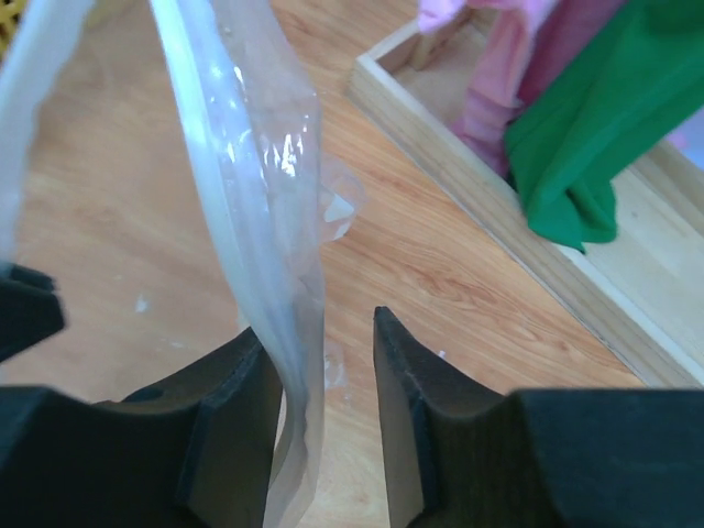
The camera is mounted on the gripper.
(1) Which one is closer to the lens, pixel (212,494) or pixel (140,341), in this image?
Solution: That would be pixel (212,494).
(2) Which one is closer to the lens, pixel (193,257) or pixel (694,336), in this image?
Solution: That would be pixel (193,257).
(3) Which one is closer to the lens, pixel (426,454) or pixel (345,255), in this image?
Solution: That would be pixel (426,454).
